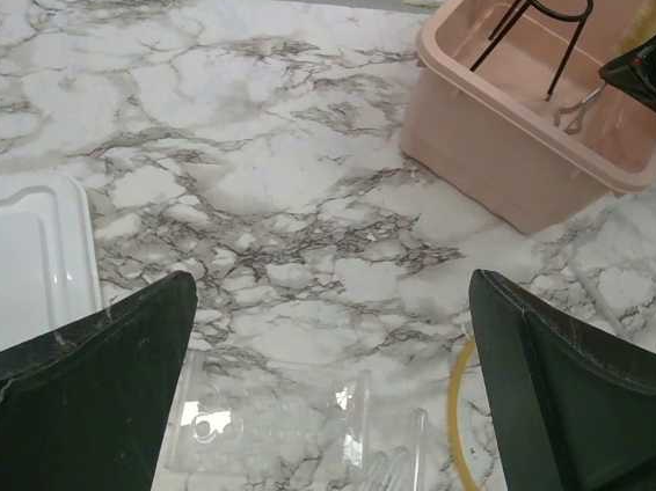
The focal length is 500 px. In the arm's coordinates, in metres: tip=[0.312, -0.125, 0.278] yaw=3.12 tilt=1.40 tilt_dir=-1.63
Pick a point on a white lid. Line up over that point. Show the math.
White lid: at (5, 225)
Where the gripper would land: (262, 418)
Gap right in the image ≈ -0.207 m
Gap up in the image ≈ 0.128 m
Image right, in the arm's axes = (cos(yaw), sin(yaw)) = (cos(3.12), sin(3.12)) = (-1.000, 0.022)
Image up, in the arm's axes = (-sin(yaw), cos(yaw)) = (-0.022, -1.000)
Move = gap right * image right + gap up * image up = -0.207 * (-1.000, 0.022) + 0.128 * (-0.022, -1.000) = (0.204, -0.133) m
Target = tip + move = (0.312, -0.125) + (0.204, -0.133) = (0.516, -0.258) m
Length of the move = sqrt(0.204^2 + (-0.133)^2) = 0.244 m
Lined up before moving (within 0.02 m)? 0.244 >= 0.02, so no
